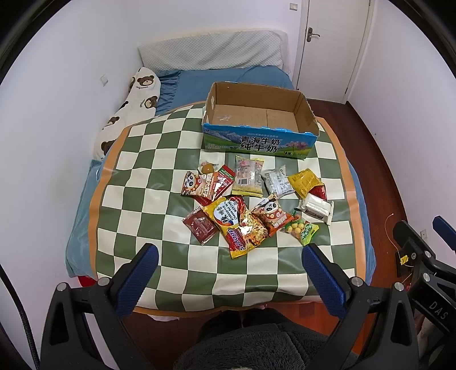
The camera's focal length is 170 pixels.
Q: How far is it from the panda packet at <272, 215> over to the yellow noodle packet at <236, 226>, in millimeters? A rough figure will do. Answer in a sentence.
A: A string stretched from the panda packet at <272, 215> to the yellow noodle packet at <236, 226> would measure 103mm.
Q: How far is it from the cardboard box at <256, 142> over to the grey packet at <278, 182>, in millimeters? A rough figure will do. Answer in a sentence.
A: A string stretched from the cardboard box to the grey packet at <278, 182> would measure 135mm.
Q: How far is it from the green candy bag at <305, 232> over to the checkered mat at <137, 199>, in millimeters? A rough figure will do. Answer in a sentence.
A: A string stretched from the green candy bag at <305, 232> to the checkered mat would measure 512mm.
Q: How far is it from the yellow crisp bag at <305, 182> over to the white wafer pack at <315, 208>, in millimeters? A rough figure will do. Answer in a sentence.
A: A string stretched from the yellow crisp bag at <305, 182> to the white wafer pack would measure 87mm.
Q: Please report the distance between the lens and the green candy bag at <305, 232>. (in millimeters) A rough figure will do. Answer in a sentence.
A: Relative to the camera, the green candy bag at <305, 232> sits at a depth of 444mm.
